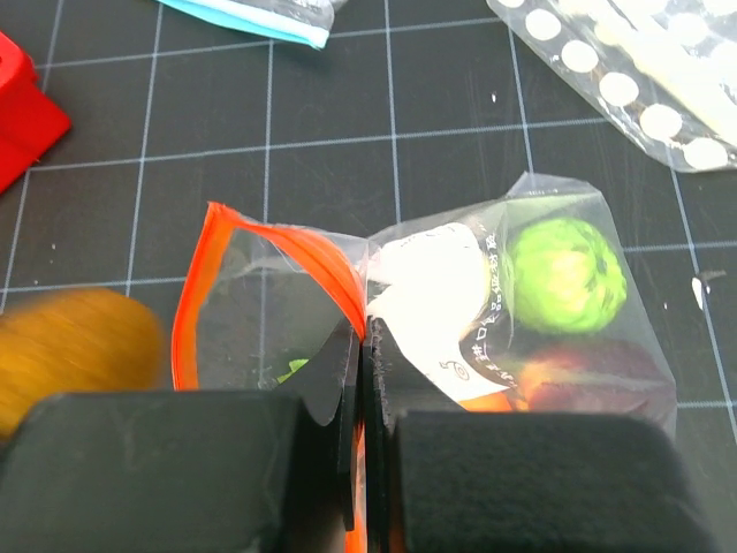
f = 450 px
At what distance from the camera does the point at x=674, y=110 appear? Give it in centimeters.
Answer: 34.5 cm.
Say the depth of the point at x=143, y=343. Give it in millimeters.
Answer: 139 mm.
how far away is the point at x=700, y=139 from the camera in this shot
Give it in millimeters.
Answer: 336 mm.
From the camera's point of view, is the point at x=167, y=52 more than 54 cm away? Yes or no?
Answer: No.
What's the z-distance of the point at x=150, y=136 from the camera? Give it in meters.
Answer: 0.385 m.
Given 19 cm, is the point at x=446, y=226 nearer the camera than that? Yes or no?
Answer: No.
